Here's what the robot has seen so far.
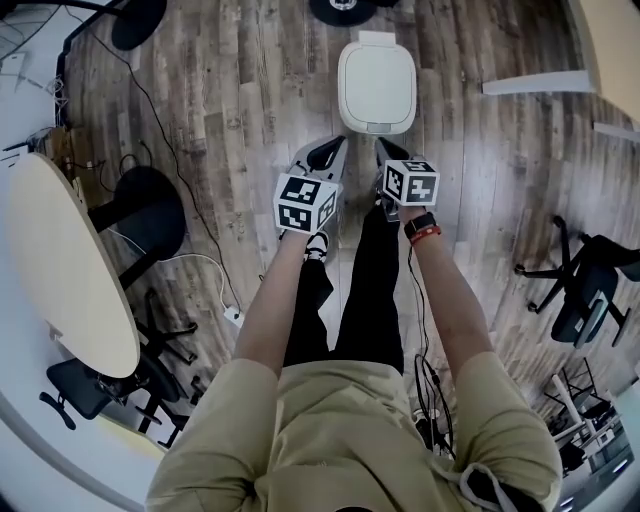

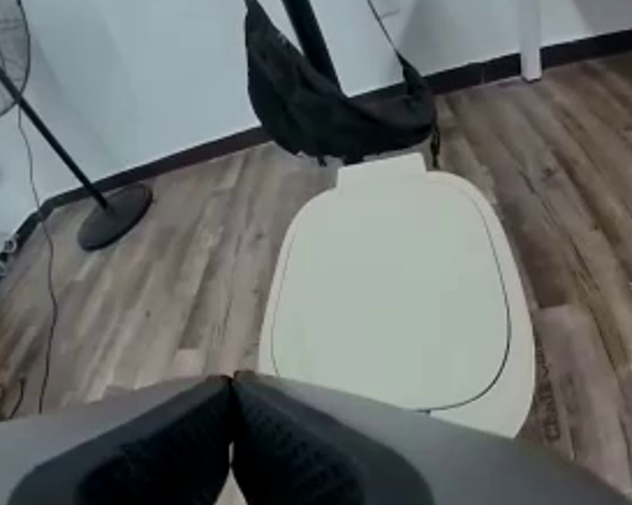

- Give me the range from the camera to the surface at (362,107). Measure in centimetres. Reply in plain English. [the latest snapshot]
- The z-distance from the camera to the surface at (362,107) is 54.5 centimeters.
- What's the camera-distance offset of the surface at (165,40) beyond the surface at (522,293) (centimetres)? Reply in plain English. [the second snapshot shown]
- Compared with the surface at (522,293), the surface at (165,40) is farther from the lens by 84.1 centimeters.
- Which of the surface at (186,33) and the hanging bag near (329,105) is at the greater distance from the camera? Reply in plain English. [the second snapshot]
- Of the pair the surface at (186,33) and the hanging bag near (329,105), the one farther out is the surface at (186,33).
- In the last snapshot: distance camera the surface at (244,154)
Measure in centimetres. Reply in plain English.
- The camera's distance to the surface at (244,154) comes out to 150.0 centimeters.
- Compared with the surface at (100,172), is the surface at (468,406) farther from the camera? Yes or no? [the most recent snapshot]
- No.
